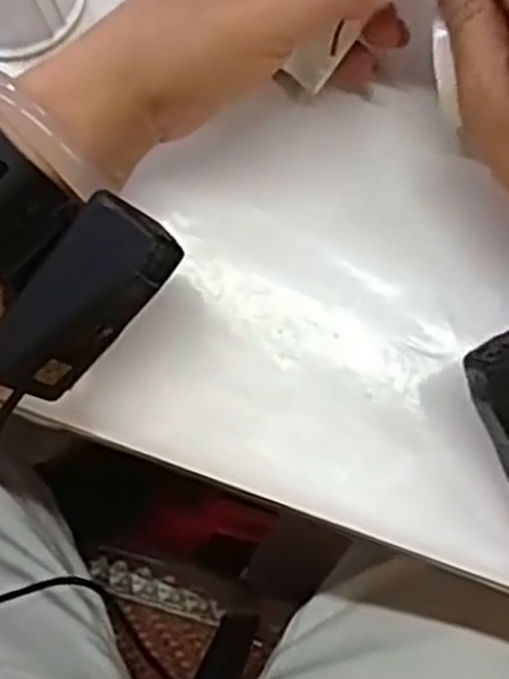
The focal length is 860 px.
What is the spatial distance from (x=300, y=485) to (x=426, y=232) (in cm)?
10.8

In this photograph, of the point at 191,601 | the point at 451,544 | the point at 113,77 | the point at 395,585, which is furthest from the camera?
the point at 191,601

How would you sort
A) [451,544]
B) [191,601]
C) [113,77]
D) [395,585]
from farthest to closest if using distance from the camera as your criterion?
[191,601]
[395,585]
[451,544]
[113,77]

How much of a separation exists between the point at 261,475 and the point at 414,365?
2.75 inches

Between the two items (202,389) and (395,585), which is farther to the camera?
(395,585)

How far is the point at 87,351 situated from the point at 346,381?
3.90 inches

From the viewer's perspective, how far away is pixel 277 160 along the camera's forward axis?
0.344m

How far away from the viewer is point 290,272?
0.336m

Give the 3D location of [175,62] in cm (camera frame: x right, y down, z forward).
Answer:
(-2.5, -8.8, 26.5)

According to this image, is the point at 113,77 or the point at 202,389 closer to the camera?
the point at 113,77

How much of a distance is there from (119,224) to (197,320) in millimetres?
76

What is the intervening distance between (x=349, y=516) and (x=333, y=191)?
0.124 meters

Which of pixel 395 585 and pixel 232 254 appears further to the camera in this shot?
pixel 395 585

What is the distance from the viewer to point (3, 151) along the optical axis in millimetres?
273

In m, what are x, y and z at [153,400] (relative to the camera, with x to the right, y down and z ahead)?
(-0.038, 0.022, 0.329)

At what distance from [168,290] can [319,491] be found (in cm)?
9.3

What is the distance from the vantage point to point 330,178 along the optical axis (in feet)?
1.124

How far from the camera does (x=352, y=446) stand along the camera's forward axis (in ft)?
1.065

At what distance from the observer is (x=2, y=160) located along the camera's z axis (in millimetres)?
273

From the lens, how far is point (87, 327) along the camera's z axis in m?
0.276

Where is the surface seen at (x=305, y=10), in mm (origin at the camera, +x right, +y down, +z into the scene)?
(16, -106, 266)

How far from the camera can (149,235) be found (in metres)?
0.265

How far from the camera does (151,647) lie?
564mm
